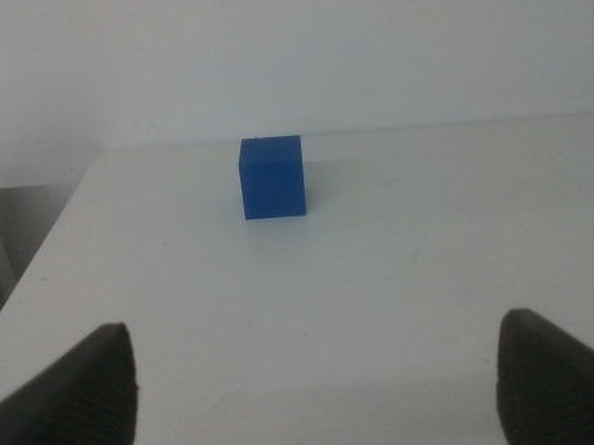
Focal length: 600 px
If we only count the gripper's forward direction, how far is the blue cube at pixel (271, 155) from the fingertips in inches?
around 14.2 inches

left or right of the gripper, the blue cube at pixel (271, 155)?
left

